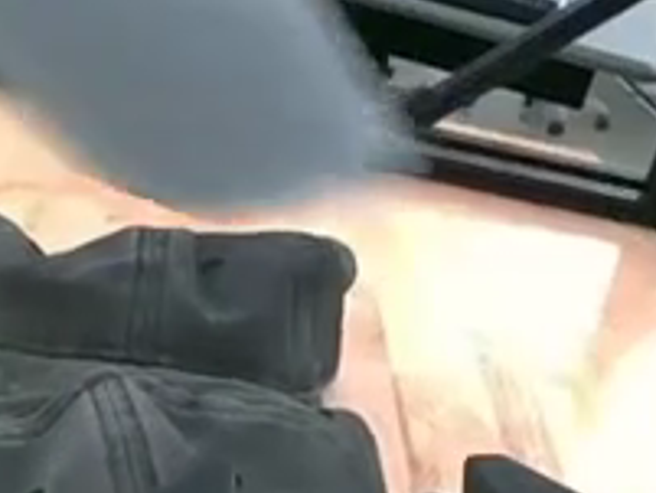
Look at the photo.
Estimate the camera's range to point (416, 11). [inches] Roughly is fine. 42 in.
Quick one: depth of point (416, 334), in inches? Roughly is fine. 22 in.
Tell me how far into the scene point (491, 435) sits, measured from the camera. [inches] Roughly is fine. 19 in.
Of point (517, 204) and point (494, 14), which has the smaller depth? Point (517, 204).
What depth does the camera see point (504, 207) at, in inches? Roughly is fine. 31 in.
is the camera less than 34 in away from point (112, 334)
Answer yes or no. Yes.
